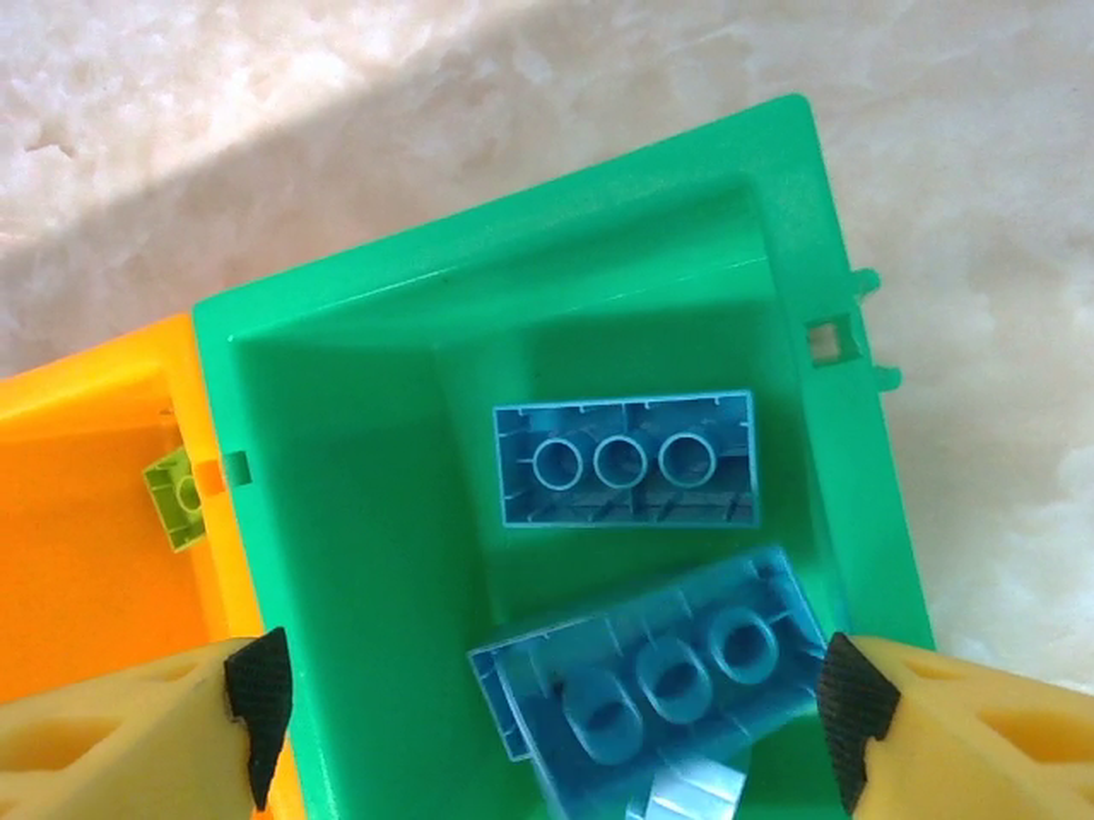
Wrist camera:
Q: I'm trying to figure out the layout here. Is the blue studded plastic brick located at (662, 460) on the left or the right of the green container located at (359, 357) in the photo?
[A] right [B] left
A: [A]
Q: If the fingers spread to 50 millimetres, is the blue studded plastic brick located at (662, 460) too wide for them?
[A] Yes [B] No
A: [B]
